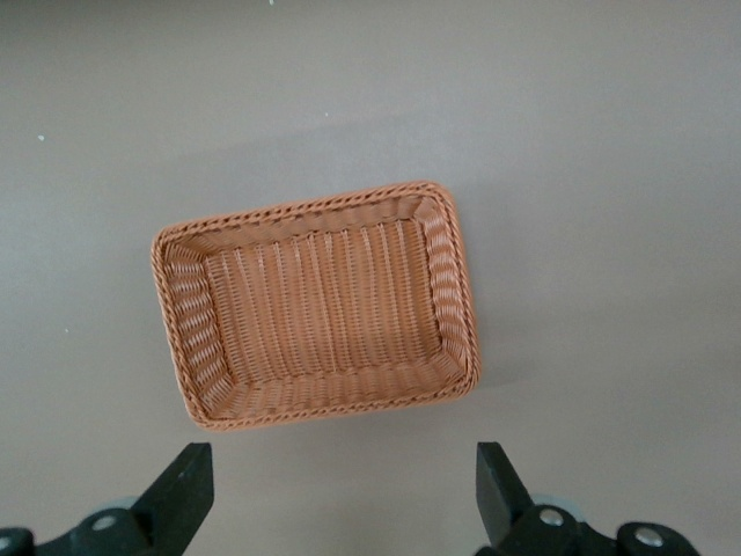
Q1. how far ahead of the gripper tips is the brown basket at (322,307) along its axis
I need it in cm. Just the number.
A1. 39.7

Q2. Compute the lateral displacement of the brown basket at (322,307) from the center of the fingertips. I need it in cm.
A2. left: 5.5

